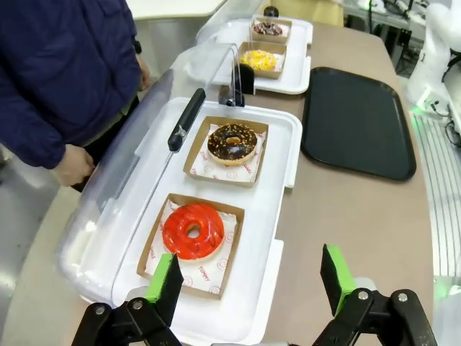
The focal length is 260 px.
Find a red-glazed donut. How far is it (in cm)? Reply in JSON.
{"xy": [189, 216], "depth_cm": 38.7}
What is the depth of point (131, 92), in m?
0.62
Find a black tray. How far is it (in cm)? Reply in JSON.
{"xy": [354, 124], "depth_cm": 54.4}
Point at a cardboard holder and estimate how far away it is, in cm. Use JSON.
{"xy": [260, 127], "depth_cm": 51.2}
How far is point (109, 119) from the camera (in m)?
0.60
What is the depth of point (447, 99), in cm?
73.6
